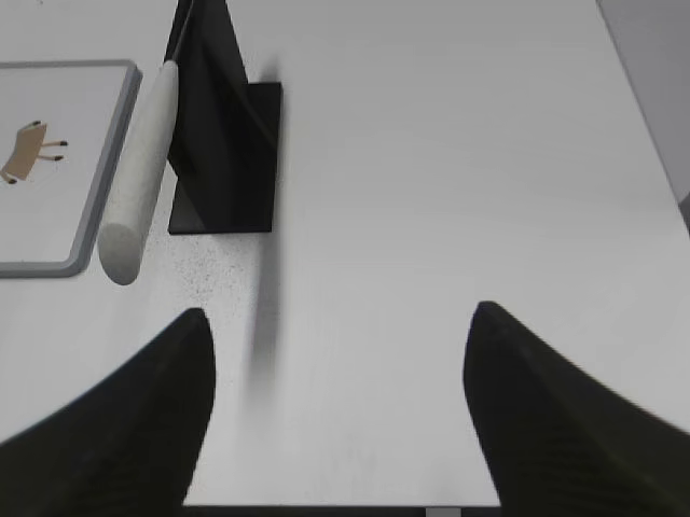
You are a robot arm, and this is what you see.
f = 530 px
- What's the camera depth reading for the surface at column 249, row 405? Tell me briefly.
- From the viewpoint of this photo, the surface at column 249, row 405 is 34.0 cm away.
- What's the camera depth reading for the surface at column 111, row 357? Tell me briefly.
- From the viewpoint of this photo, the surface at column 111, row 357 is 35.9 cm away.
- What's the camera depth reading for the surface at column 463, row 290? Tell me briefly.
- From the viewpoint of this photo, the surface at column 463, row 290 is 37.2 cm away.
- What's the camera depth reading for the surface at column 605, row 147? Tell me briefly.
- From the viewpoint of this photo, the surface at column 605, row 147 is 42.7 cm away.
- What's the camera depth reading for the surface at column 446, row 25? Tell me briefly.
- From the viewpoint of this photo, the surface at column 446, row 25 is 50.6 cm away.
- What's the camera depth reading for the surface at column 114, row 128? Tell me briefly.
- From the viewpoint of this photo, the surface at column 114, row 128 is 45.3 cm away.
- what is distance of the surface at column 229, row 401 to the camera
Tell me briefly.
- The surface at column 229, row 401 lies at roughly 34.1 cm from the camera.
